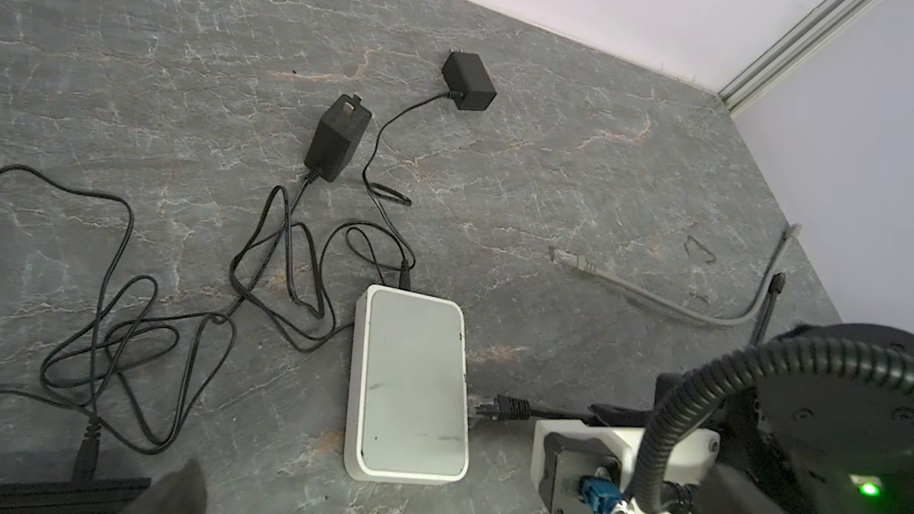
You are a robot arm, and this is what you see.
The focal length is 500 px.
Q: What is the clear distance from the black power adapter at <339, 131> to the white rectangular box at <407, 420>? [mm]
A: Roughly 91 mm
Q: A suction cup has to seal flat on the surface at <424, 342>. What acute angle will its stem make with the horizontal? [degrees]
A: Roughly 87°
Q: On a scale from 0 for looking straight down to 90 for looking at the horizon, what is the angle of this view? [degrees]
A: Roughly 41°
